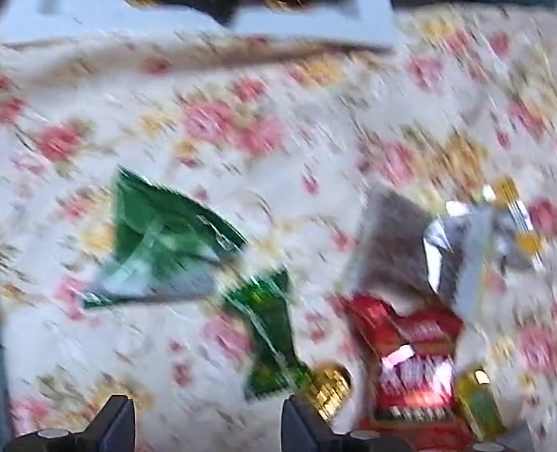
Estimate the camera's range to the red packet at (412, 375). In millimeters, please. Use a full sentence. The red packet at (412, 375) is at a depth of 233 mm.
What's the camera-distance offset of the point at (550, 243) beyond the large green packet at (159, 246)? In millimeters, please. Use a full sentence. The front-to-back separation from the large green packet at (159, 246) back to the point at (550, 243) is 53 mm.
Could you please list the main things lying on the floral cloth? Green, red, silver and gold wrapped items
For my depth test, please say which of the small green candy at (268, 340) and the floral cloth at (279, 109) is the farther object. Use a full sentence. Of the small green candy at (268, 340) and the floral cloth at (279, 109), the more remote from the camera is the floral cloth.
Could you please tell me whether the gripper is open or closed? Open
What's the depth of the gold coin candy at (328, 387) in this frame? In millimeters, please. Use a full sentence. The gold coin candy at (328, 387) appears at a camera distance of 247 mm.
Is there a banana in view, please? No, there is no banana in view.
